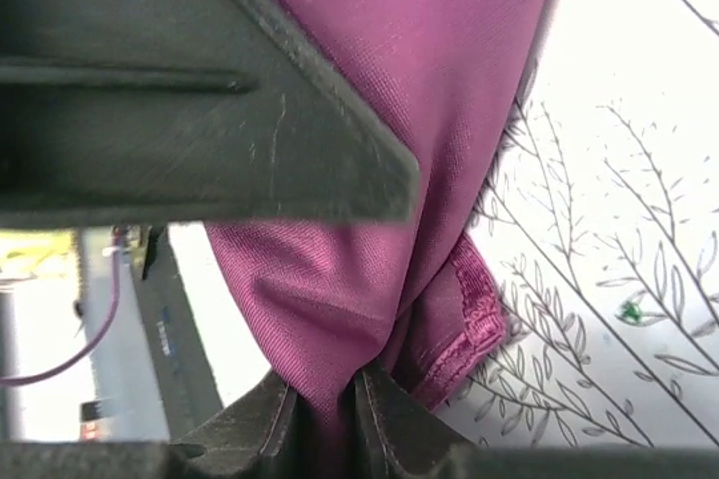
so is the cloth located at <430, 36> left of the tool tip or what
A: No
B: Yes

A

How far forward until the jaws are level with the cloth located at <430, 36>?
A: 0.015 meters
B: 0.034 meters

A

